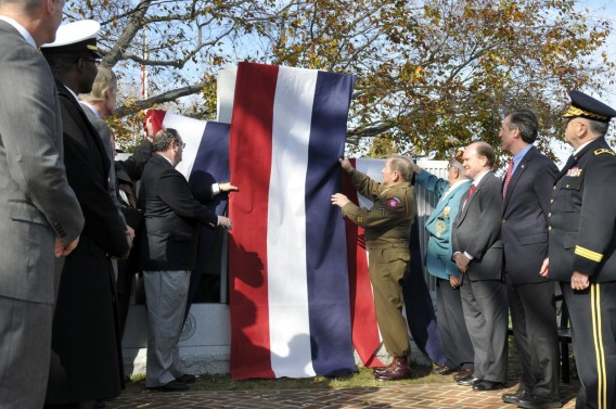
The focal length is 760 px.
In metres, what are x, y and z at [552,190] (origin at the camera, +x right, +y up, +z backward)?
(1.70, 0.10, -5.24)

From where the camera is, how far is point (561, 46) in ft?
45.0

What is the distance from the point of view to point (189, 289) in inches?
252

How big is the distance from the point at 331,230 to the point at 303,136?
0.89 metres

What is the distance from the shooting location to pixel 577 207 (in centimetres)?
483

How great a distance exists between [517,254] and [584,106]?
122 centimetres

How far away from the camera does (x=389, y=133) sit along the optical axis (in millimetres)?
13882

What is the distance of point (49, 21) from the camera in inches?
100.0

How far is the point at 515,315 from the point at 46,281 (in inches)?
163

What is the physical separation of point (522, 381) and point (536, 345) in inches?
12.7

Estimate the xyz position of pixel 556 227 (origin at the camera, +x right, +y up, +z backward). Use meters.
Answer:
(1.64, -0.15, -4.96)

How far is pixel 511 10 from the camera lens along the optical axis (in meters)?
13.4

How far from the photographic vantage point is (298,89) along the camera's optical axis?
22.5ft

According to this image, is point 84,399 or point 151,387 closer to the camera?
point 84,399

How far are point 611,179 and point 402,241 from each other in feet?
7.69

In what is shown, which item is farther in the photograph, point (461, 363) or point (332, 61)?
point (332, 61)

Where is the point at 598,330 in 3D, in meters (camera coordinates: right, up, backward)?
(1.81, -0.78, -4.68)

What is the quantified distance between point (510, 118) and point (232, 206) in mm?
2456

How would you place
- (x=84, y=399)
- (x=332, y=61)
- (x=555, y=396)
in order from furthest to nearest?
(x=332, y=61) > (x=555, y=396) > (x=84, y=399)

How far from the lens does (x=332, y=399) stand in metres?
5.79

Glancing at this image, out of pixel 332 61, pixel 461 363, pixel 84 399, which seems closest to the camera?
pixel 84 399

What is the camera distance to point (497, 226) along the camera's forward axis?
612cm

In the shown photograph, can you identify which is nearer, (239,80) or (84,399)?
(84,399)
